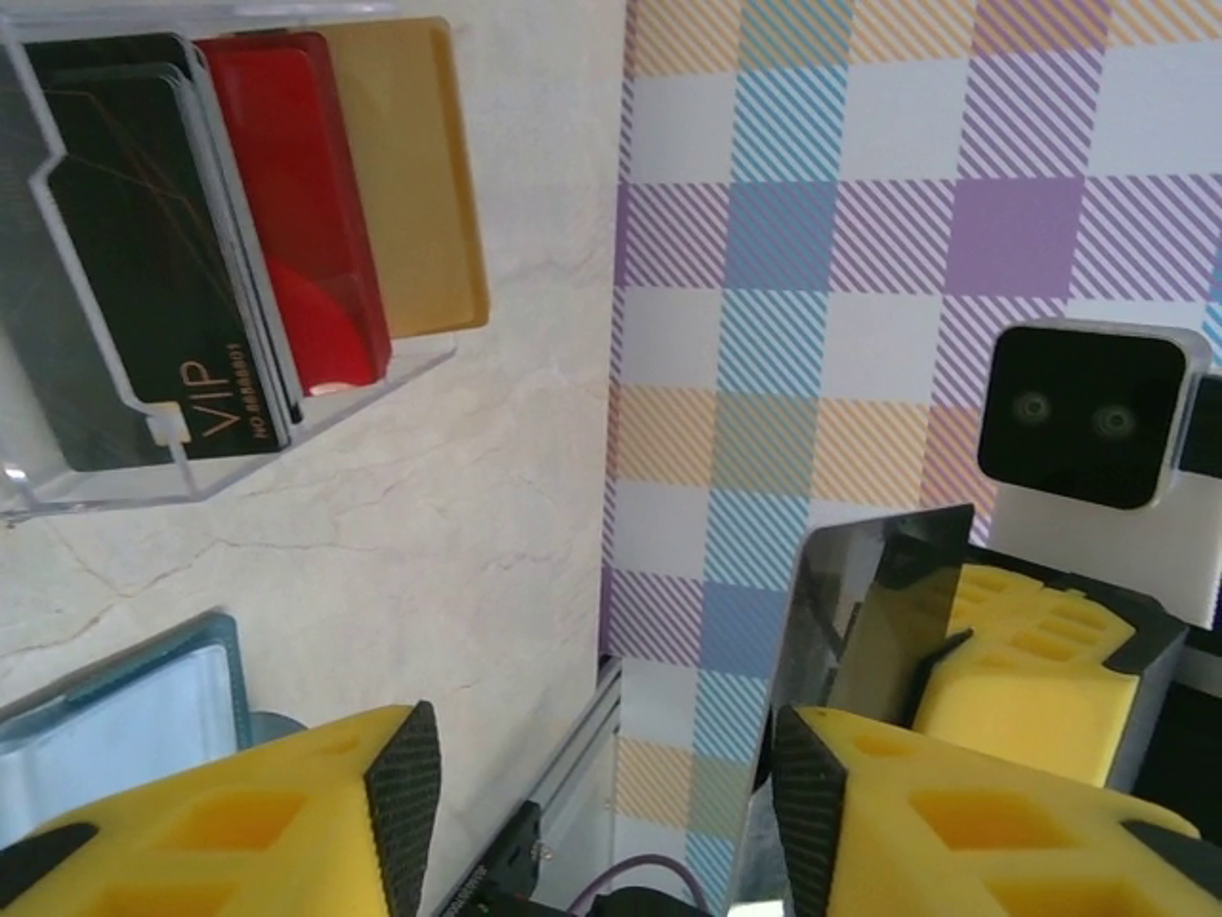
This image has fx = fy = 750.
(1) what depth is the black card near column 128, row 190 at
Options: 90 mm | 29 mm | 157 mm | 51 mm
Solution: 157 mm
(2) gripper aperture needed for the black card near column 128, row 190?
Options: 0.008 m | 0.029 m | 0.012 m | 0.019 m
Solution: 0.029 m
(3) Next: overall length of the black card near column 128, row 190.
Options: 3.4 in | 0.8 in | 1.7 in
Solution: 3.4 in
